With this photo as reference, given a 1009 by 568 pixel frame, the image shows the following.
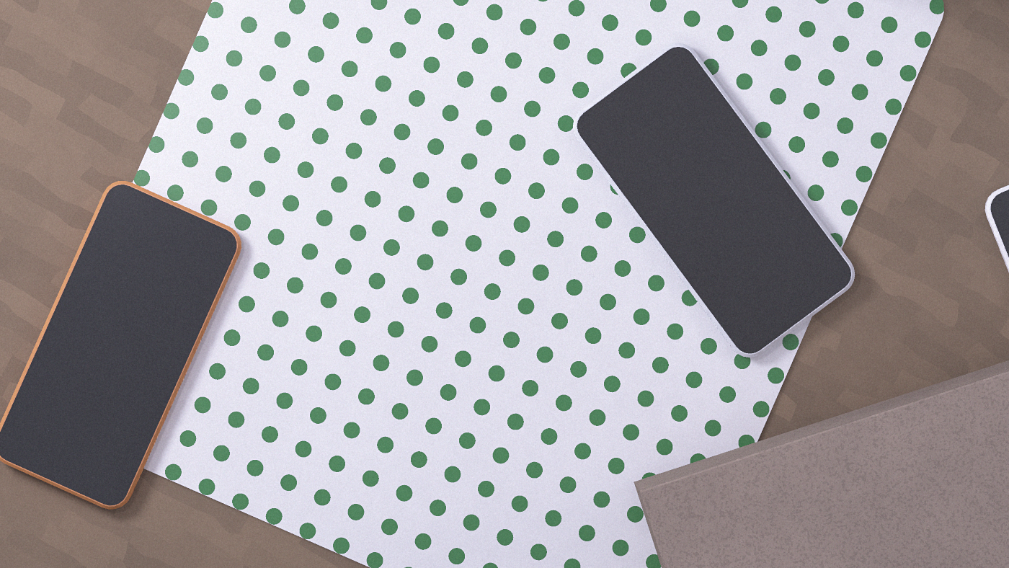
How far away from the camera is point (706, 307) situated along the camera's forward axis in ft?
6.568

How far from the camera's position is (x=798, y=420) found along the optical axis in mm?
2011

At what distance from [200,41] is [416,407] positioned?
8.56 inches

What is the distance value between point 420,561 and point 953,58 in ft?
1.230

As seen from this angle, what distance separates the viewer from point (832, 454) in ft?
6.297

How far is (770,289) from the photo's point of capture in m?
2.002

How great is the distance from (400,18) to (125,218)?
17.4 centimetres

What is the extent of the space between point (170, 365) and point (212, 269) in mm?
53

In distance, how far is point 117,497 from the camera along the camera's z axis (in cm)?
200.2

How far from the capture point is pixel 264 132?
2010mm

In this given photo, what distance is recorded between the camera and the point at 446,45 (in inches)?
79.13

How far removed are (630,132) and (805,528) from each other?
22.9 cm

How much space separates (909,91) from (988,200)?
0.069 m

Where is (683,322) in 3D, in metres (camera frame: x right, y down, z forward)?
(0.092, 0.020, 2.010)

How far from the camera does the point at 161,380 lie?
2002mm

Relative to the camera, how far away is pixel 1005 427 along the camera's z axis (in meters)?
1.919

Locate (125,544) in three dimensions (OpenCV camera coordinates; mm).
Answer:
(-194, 133, 2011)

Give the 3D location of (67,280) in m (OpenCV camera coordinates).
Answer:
(-0.223, -0.002, 2.002)
